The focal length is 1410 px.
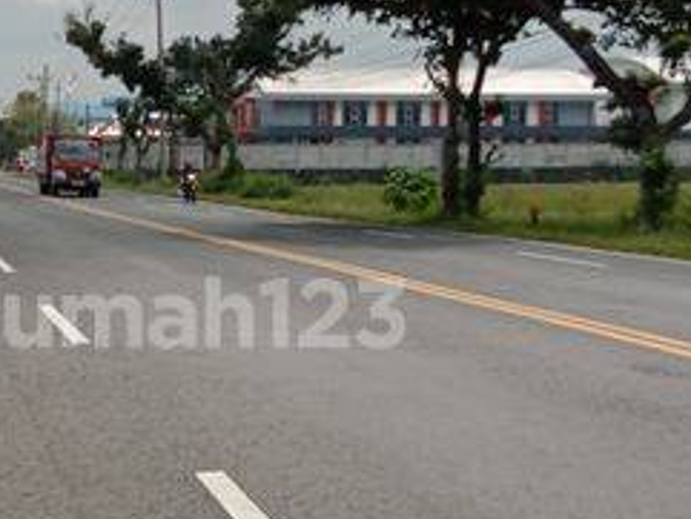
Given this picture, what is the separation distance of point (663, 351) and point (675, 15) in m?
23.4

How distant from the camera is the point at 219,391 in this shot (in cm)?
966

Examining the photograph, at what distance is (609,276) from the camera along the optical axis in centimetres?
1974

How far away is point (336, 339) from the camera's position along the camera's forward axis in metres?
12.5

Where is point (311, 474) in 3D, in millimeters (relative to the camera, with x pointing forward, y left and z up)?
(7148, 176, -1089)

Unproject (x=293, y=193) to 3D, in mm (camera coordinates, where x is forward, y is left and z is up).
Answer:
(57382, 2128, 2657)

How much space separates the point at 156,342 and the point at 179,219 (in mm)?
24042

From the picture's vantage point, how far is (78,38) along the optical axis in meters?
72.9

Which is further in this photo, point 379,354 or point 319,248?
point 319,248

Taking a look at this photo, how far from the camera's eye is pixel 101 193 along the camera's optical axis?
64021mm

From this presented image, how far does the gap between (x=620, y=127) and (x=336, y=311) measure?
20.0m

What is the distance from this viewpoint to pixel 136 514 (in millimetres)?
6266

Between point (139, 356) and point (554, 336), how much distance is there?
12.4 ft

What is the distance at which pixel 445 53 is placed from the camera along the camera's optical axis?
1492 inches

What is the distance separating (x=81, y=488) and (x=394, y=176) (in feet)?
124

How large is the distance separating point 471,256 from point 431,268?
272 cm

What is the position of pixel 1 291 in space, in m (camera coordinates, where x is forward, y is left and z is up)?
(16.76, 4.17, -0.38)

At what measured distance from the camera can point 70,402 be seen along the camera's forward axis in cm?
915

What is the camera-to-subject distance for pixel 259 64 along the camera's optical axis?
69.0m
